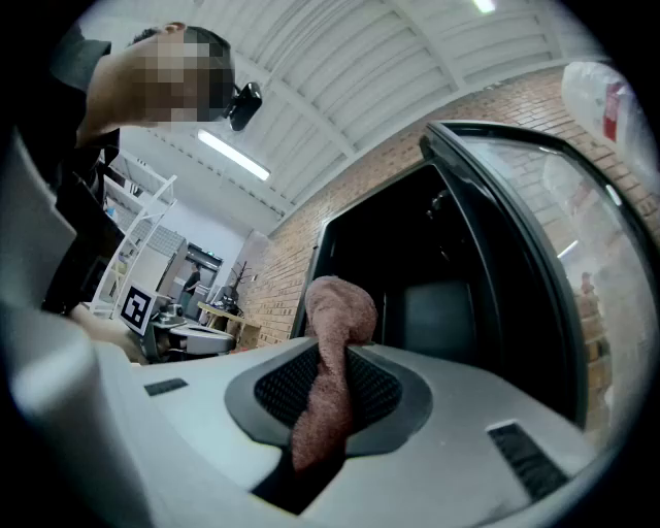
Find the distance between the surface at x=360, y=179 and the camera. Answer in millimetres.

About 1236 mm.

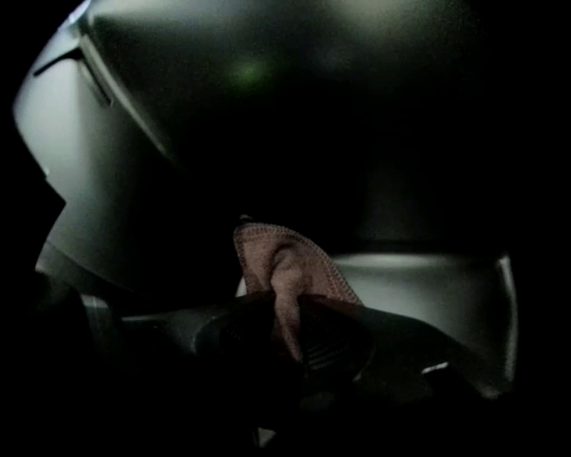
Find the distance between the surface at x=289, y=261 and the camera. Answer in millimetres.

About 109 mm.

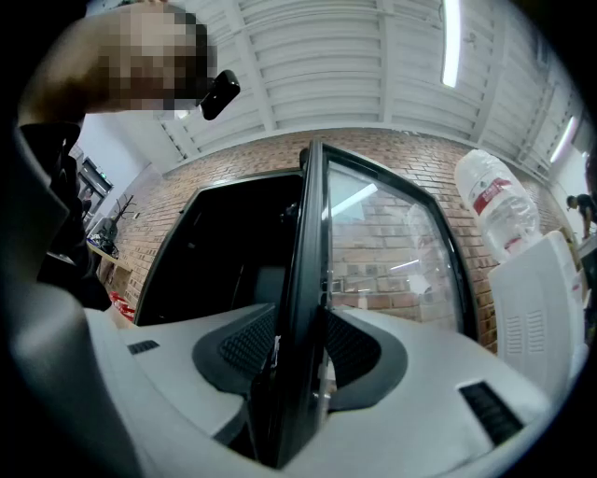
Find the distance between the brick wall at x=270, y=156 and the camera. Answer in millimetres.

About 1134 mm.

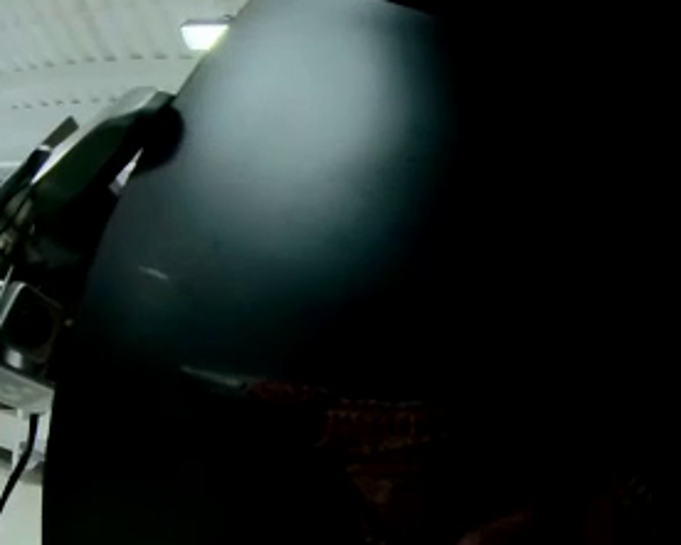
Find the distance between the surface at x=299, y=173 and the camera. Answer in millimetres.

About 137 mm.

